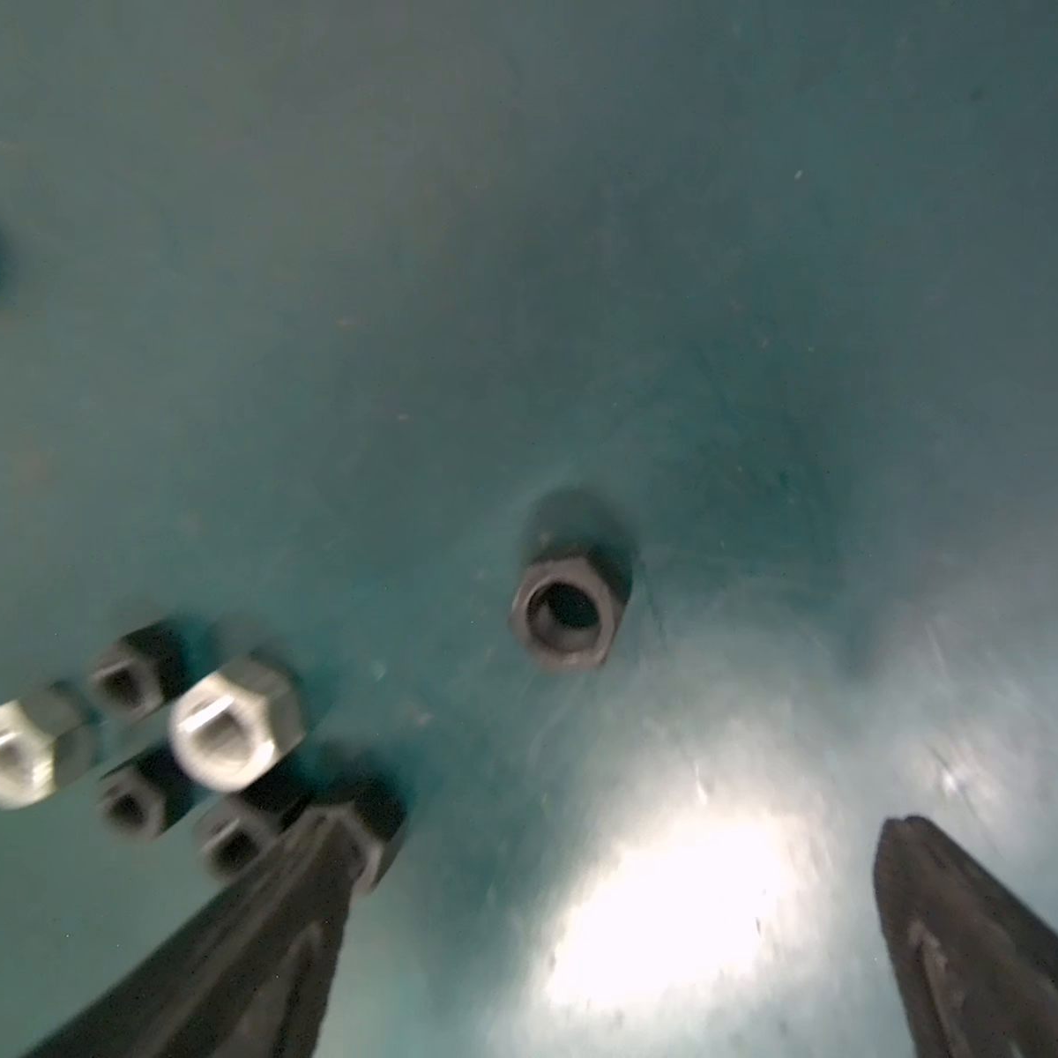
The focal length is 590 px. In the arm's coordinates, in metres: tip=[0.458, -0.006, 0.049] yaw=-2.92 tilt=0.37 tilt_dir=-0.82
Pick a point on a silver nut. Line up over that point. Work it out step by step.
Silver nut: pixel (239, 721)
Spot straight below the gripper: (623, 749)
Error right in the image ≈ -0.088 m
Error up in the image ≈ 0.000 m
Image right, in the arm's axes = (cos(yaw), sin(yaw)) = (cos(-2.92), sin(-2.92)) = (-0.976, -0.220)
Image up, in the arm's axes = (-sin(yaw), cos(yaw)) = (0.220, -0.976)
Move = error right * image right + error up * image up = -0.088 * (-0.976, -0.220) + 0.000 * (0.220, -0.976) = (0.086, 0.019) m
Target = tip + move = (0.458, -0.006) + (0.086, 0.019) = (0.544, 0.013) m
Length of the move = sqrt(0.086^2 + 0.019^2) = 0.088 m
Lined up before moving (within 0.02 m)? 0.088 >= 0.02, so no
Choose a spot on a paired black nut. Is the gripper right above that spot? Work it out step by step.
Paired black nut: pixel (145, 799)
Spot straight below the gripper: (623, 749)
Error right in the image ≈ -0.116 m
Error up in the image ≈ -0.021 m
Image right, in the arm's axes = (cos(yaw), sin(yaw)) = (cos(-2.92), sin(-2.92)) = (-0.976, -0.220)
Image up, in the arm's axes = (-sin(yaw), cos(yaw)) = (0.220, -0.976)
Move = error right * image right + error up * image up = -0.116 * (-0.976, -0.220) + (-0.021) * (0.220, -0.976) = (0.109, 0.046) m
Target = tip + move = (0.458, -0.006) + (0.109, 0.046) = (0.567, 0.040) m
Length of the move = sqrt(0.109^2 + 0.046^2) = 0.118 m
Lined up (within 0.02 m)? 0.118 >= 0.02, so no
